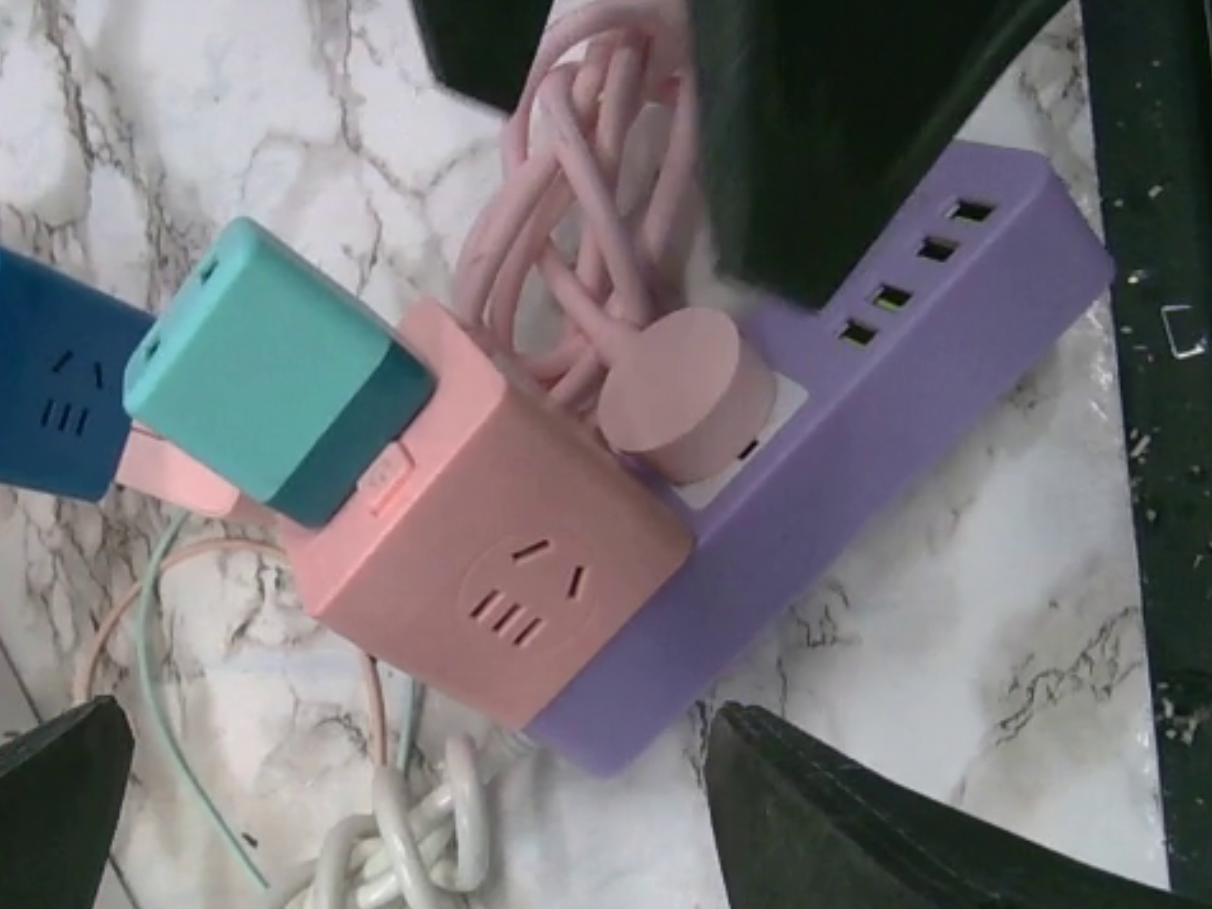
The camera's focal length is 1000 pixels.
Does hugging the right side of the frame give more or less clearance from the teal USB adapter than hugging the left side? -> more
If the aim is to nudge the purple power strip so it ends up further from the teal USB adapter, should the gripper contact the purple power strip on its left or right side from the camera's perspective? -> left
